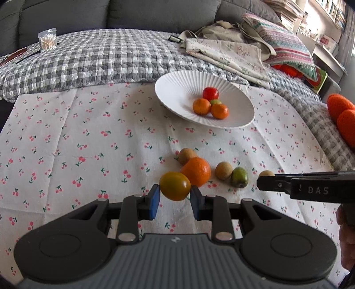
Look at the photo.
Please estimate how far the olive-and-amber tomato at <175, 186> lies from the striped cushion at <286, 42>. Roughly is fine. Don't use digits.
eighty-two centimetres
The grey-and-white checked quilt at <99, 60> and point <172, 29>: distance? Roughly is fine. Don't use digits.
fifty-five centimetres
Tell me the distance between point <46, 179> and point <250, 158>. Roughly is fine. Don't use digits.
thirty-four centimetres
Any idea how far point <89, 27> is from point <256, 158>? Roughly is fine. Don't use digits.
ninety-two centimetres
What's the straight distance from point <202, 28> over to point <184, 147>? Roughly is fine. Don't use digits.
seventy-five centimetres
distance camera point <172, 29>
Roughly is fine. Don't use digits.
sixty-nine centimetres
